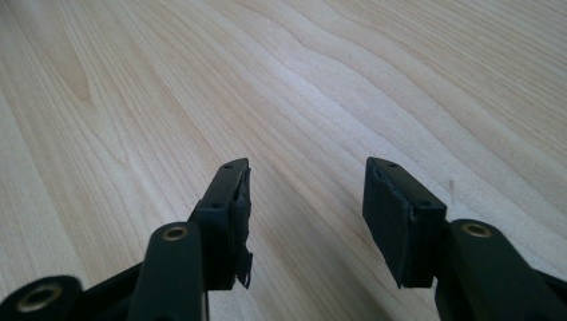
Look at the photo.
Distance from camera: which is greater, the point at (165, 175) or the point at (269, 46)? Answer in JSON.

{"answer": "point at (269, 46)"}

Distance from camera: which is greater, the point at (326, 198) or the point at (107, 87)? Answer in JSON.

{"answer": "point at (107, 87)"}

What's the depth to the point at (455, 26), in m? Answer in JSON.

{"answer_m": 0.143}

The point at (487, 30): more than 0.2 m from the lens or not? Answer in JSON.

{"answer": false}

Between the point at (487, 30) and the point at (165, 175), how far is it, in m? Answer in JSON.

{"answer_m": 0.169}

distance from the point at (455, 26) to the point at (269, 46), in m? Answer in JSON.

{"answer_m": 0.094}

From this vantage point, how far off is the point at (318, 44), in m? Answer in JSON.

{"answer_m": 0.151}

